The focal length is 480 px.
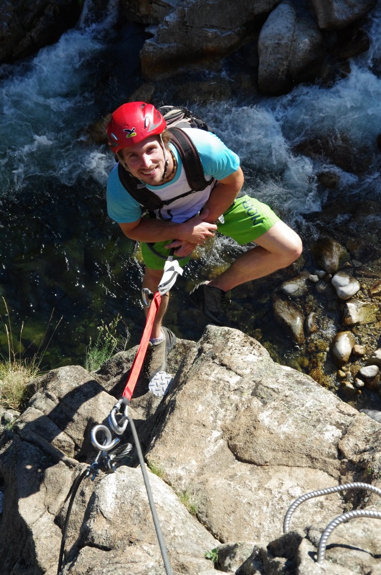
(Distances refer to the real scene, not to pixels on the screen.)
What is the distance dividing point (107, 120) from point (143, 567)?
709 cm

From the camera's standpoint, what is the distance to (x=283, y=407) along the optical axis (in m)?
2.88

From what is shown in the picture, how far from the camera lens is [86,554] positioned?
2.11 meters

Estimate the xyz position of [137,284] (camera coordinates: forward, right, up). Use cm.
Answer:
(637, -69, 4)

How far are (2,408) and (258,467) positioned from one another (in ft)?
8.08

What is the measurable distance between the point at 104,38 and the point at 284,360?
695cm

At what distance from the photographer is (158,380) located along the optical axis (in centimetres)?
373

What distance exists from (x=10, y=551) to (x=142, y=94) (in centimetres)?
708

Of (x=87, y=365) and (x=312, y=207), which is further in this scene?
(x=312, y=207)

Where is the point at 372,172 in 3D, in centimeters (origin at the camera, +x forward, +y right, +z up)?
(695, 260, 165)

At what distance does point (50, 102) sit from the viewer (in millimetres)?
8391

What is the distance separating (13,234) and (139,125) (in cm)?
444

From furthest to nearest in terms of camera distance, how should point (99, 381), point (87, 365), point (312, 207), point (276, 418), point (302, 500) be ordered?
point (312, 207), point (87, 365), point (99, 381), point (276, 418), point (302, 500)

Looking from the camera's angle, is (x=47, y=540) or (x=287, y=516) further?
(x=47, y=540)

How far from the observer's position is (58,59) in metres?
8.89

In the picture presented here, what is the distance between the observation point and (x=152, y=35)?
27.7 ft

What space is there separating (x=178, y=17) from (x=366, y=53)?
10.1 feet

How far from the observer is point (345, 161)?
278 inches

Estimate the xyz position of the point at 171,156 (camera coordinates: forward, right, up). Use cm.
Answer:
(308, -12, 83)

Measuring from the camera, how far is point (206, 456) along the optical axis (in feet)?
9.21

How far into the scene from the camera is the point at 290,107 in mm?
7676

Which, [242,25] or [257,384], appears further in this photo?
[242,25]

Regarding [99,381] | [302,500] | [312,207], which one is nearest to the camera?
[302,500]
